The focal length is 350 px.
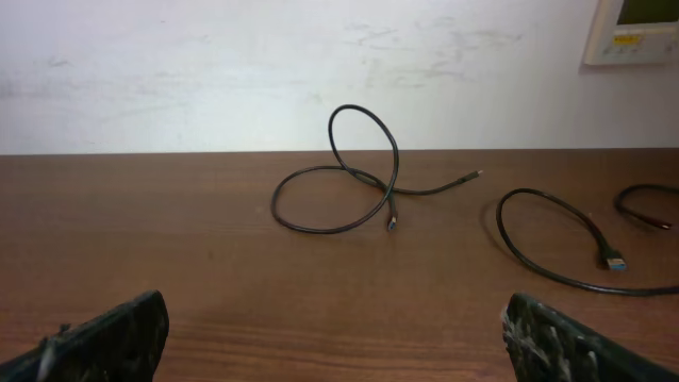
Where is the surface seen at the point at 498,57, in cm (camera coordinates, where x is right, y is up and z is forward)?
(24.5, 20.5, 53.0)

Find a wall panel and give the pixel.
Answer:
(638,26)

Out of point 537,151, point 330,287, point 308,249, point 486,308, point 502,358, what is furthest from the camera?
point 537,151

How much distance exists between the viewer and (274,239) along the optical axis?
41.0cm

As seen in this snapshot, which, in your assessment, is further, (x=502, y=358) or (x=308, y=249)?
(x=308, y=249)

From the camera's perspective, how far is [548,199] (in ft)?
1.507

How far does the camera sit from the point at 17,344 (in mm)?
297

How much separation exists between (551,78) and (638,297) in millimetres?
358

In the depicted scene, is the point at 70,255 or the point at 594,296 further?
the point at 70,255

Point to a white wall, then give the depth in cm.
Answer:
[212, 64], 57.2 cm

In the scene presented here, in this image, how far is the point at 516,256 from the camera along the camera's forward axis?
0.362m

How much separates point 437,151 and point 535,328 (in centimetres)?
55.2

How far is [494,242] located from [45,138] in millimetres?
823

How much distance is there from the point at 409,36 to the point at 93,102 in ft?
1.877

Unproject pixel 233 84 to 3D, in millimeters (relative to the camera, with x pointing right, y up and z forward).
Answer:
(-181, 182, 586)

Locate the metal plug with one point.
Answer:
(614, 261)

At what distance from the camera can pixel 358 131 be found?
608 millimetres

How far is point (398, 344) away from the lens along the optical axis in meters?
0.281

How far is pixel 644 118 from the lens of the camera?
1.821 ft

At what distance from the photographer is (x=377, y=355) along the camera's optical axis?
0.896 ft
